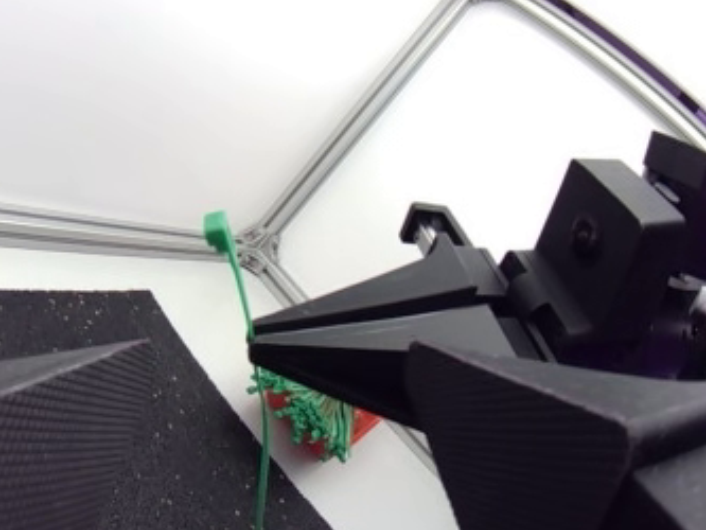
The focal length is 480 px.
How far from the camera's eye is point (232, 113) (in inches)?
26.34

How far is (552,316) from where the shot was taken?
6.12 inches

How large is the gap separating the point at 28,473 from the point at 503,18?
98.5 cm

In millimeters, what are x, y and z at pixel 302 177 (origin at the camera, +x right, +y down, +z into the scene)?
(-99, -173, 932)

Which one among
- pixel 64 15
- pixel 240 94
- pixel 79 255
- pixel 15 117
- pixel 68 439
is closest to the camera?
pixel 68 439

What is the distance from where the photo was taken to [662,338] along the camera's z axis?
0.599 feet

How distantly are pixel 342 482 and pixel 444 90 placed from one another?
70.1 cm

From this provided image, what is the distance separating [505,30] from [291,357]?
887 millimetres

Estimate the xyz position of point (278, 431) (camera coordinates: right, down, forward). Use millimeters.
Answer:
(-93, 223, 607)

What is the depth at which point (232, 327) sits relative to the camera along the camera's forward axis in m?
0.733

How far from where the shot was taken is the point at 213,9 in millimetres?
503

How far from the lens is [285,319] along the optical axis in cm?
14.6

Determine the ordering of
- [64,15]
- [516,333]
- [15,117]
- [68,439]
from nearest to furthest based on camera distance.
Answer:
[68,439] < [516,333] < [64,15] < [15,117]

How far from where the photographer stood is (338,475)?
2.034ft

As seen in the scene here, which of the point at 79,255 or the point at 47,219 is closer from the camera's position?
the point at 47,219

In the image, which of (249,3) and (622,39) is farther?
(622,39)

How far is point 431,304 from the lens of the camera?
0.161 meters

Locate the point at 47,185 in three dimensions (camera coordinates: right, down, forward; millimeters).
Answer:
(-378, -95, 505)

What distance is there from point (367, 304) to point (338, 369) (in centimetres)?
2.3

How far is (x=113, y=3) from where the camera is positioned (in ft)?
1.309

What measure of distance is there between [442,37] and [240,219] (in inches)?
21.14

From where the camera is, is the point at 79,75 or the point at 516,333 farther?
the point at 79,75

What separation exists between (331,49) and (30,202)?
0.517m
